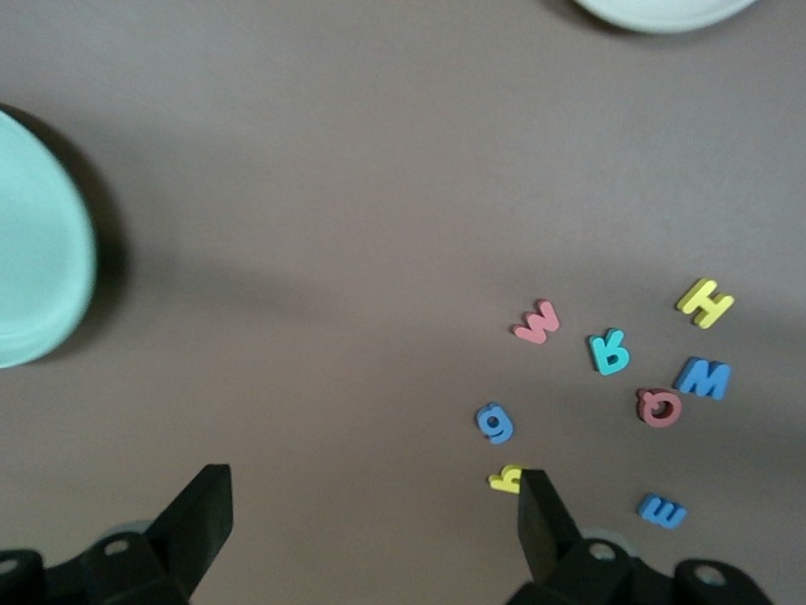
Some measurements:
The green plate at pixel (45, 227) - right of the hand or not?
no
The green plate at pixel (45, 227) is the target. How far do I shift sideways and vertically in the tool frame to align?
Move 254 millimetres left and 104 millimetres up.
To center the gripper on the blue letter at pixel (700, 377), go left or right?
Right, as far as I can tell.
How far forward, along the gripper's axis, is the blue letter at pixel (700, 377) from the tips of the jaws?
240 millimetres along the approach axis.
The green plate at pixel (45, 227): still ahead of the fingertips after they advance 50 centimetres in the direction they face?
no
